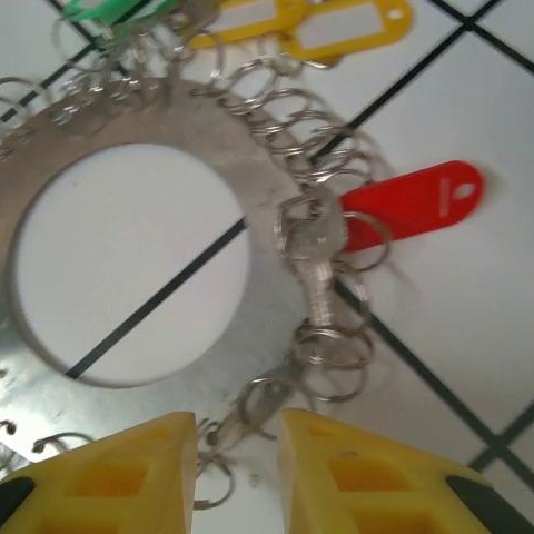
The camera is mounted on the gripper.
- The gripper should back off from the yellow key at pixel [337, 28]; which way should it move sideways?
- Left
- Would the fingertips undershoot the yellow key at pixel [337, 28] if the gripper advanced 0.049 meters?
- Yes
